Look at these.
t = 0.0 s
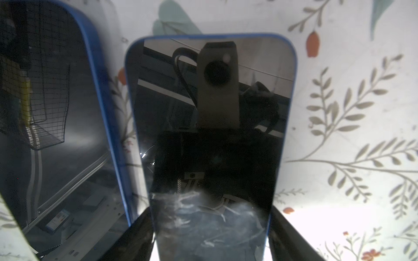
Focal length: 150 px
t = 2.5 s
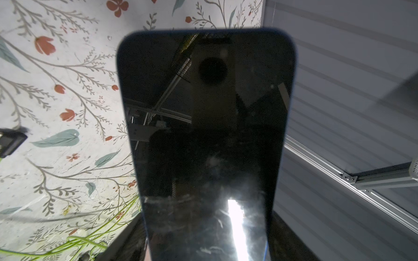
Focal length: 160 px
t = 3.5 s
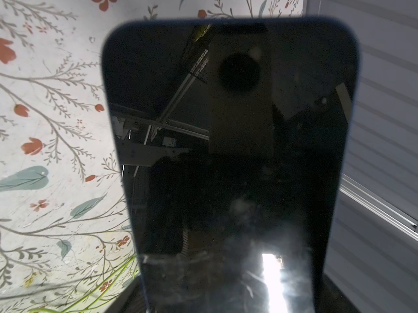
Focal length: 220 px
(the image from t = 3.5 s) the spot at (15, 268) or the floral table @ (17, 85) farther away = The spot at (15, 268)
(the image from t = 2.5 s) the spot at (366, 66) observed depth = 12 inches
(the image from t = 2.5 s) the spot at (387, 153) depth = 16 inches
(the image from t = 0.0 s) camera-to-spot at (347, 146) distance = 3 inches
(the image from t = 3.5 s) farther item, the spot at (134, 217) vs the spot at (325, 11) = The spot at (325, 11)
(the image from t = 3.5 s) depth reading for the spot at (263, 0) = 9 inches
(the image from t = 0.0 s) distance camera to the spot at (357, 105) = 3 inches
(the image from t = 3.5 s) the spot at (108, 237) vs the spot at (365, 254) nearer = The spot at (108, 237)
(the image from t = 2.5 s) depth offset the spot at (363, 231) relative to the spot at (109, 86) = 16 inches
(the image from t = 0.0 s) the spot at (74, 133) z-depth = 3 inches
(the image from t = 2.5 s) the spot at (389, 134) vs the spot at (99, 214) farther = The spot at (389, 134)
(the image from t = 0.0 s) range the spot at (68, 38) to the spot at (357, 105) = 5 inches
